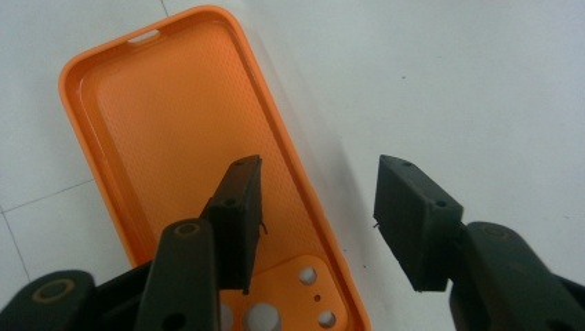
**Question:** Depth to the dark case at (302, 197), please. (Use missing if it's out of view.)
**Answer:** missing

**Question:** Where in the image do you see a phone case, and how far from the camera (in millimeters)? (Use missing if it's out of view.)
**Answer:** (180, 131), 125 mm

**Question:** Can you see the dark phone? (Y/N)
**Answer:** N.

